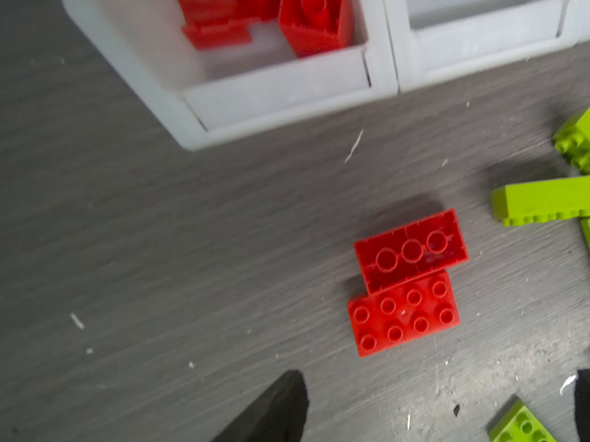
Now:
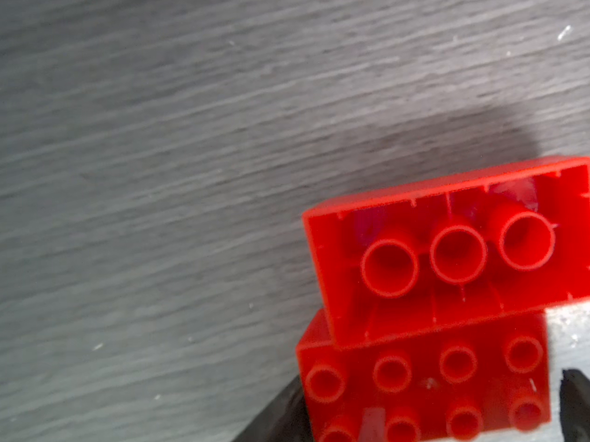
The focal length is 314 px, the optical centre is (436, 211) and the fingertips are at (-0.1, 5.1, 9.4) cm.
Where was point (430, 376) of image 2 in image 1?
[404, 306]
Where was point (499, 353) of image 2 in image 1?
[430, 290]
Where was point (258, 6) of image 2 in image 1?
[323, 170]
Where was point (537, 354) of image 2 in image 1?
[445, 288]
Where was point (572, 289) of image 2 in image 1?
[457, 258]
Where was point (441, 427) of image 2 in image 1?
[411, 328]
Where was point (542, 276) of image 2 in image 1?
[445, 255]
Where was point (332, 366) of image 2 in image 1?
[364, 306]
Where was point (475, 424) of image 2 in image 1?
[425, 324]
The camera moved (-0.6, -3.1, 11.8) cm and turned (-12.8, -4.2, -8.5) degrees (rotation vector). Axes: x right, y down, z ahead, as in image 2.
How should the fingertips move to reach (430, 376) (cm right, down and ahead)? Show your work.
Same point in image 1: (404, 306)
Lens distortion: small
Corrected for the turn = (404, 306) rotated by (12.8, 4.2, 8.5) degrees = (420, 229)
Shift in y = 229 - 376 = -147 px
Pixels from centre = 229 - 211 = 18 px
Depth = (focal length · move down - pixels from centre · move ahead) / shift = (314 · (-3.1) - 18 · 11.8) / (-147) = (-973.4 - 212.4) / (-147) = -1185.8 / (-147) = 8.1 cm
Right of the camera ≈ -0.2 cm
Down from the camera ≈ 4.0 cm
Offset = (right, down, depth) - fingertips = (-0.2, 4.0, 8.1) - (-0.1, 5.1, 9.4) = (-0.1, -1.1, -1.3) cm
Is that point where the fingertips would close? maybe
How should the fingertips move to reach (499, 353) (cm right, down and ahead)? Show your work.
Same point in image 1: (430, 290)
Lens distortion: small
Corrected for the turn = (430, 290) rotated by (12.8, 4.2, 8.5) degrees = (447, 218)
Shift in y = 218 - 353 = -135 px
Pixels from centre = 218 - 211 = 7 px
Depth = (focal length · move down - pixels from centre · move ahead) / shift = (314 · (-3.1) - 7 · 11.8) / (-135) = (-973.4 - 82.6) / (-135) = -1056 / (-135) = 7.8 cm
Right of the camera ≈ 1.6 cm
Down from the camera ≈ 3.3 cm
Offset = (right, down, depth) - fingertips = (1.6, 3.3, 7.8) - (-0.1, 5.1, 9.4) = (1.7, -1.8, -1.6) cm
Is that point where the fingertips would close? no
